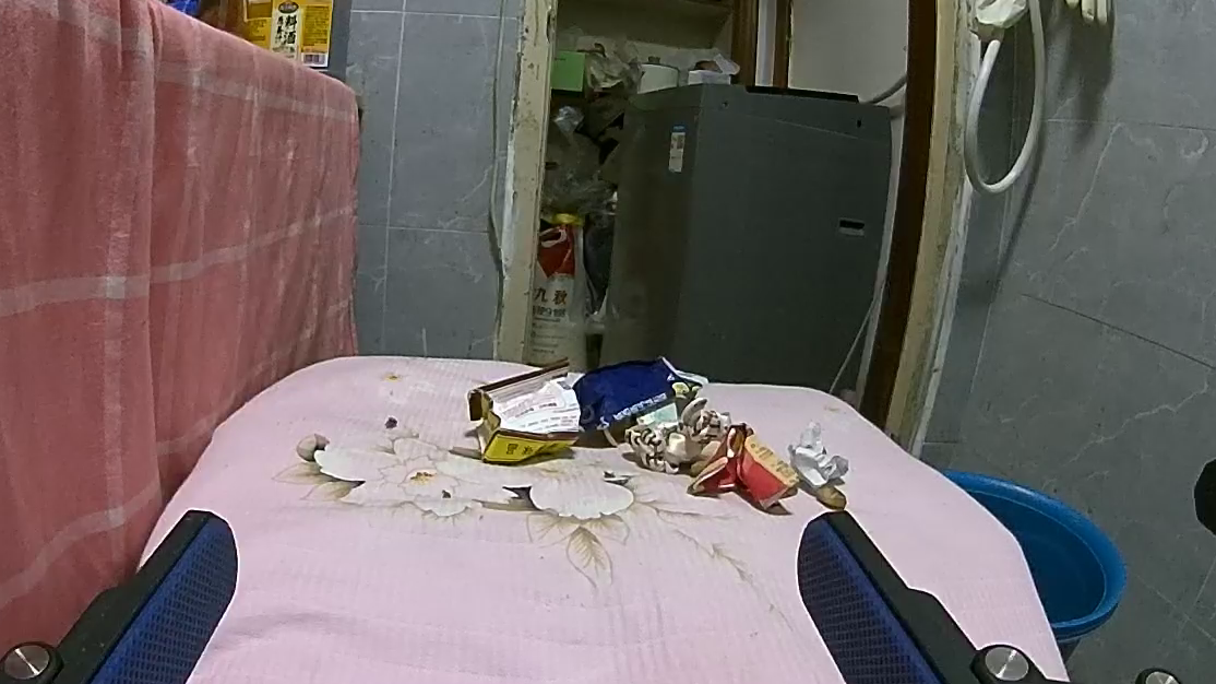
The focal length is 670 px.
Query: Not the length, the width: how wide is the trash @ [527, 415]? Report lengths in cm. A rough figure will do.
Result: 6 cm.
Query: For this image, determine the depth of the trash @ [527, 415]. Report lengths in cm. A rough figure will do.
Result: 39 cm.
